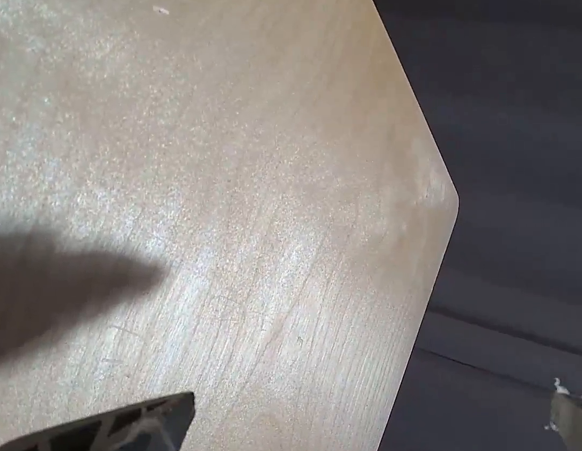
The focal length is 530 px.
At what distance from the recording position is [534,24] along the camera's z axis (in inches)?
43.68

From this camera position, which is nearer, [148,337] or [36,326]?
[36,326]

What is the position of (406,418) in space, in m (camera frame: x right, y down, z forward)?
(0.203, 0.352, 0.913)

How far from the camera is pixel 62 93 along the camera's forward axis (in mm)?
152

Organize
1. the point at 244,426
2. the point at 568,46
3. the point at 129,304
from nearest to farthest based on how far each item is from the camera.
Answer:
the point at 129,304 → the point at 244,426 → the point at 568,46

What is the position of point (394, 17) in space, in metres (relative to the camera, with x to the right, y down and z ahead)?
(0.250, -0.530, 1.303)

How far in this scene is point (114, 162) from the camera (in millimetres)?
171

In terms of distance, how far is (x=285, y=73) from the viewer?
230mm

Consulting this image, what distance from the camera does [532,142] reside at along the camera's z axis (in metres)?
1.002

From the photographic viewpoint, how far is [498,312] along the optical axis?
90.4cm

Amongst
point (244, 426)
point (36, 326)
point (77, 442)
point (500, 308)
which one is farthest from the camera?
point (500, 308)

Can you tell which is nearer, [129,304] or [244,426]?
[129,304]

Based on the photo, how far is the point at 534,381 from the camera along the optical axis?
0.829 metres

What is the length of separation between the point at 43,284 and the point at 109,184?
36mm

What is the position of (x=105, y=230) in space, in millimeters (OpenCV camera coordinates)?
(-59, 1, 173)

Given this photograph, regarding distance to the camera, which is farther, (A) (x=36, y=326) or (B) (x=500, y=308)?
(B) (x=500, y=308)

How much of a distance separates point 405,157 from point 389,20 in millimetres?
1082

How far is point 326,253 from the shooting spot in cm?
28.8

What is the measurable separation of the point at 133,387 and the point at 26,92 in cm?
10.7

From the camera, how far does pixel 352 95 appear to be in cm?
27.9

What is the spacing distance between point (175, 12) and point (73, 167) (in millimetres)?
61

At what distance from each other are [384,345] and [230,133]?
0.232m

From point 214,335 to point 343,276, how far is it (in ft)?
0.351
